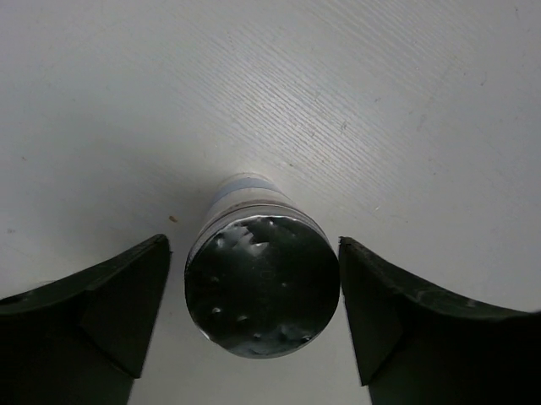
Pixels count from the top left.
Query: How far off is pixel x=281, y=52 from whoever took this picture? Measure in cm.
Result: approx. 24.5 cm
Query: How far off is pixel x=82, y=251 from whoever took this picture? Measure in cm.
Result: approx. 25.6 cm
Query: How far off is pixel x=456, y=16 from whoever took this picture? Measure in cm.
Result: approx. 25.4 cm
Query: How far off is pixel x=66, y=222 from whoever took this picture? Measure in cm.
Result: approx. 25.1 cm
Query: How far off is pixel x=380, y=136 from whoever took this picture? Measure in cm.
Result: approx. 26.5 cm
